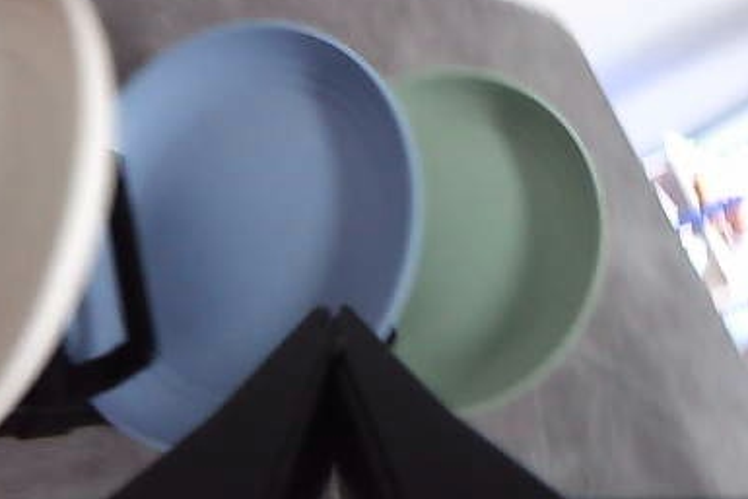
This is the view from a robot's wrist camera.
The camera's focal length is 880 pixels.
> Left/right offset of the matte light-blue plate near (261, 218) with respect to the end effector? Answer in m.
0.034 m left.
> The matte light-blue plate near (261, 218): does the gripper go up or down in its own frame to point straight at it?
Down.
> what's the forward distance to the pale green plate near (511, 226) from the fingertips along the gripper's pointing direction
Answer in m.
Approximately 0.334 m.
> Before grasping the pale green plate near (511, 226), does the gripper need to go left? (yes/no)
No.
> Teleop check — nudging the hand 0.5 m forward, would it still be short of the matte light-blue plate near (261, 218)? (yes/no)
No.
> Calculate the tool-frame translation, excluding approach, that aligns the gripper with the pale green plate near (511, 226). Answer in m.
0.101 m right, then 0.137 m down.
